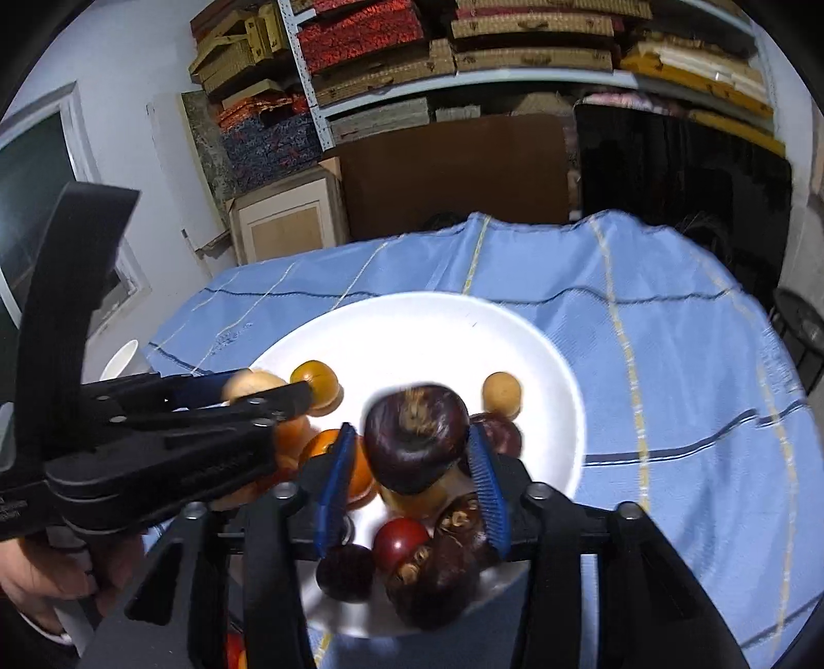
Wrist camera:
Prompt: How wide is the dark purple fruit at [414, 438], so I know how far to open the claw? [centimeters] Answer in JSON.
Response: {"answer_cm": 4.1}

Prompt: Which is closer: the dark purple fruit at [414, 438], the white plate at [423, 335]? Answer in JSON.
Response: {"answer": "dark purple fruit"}

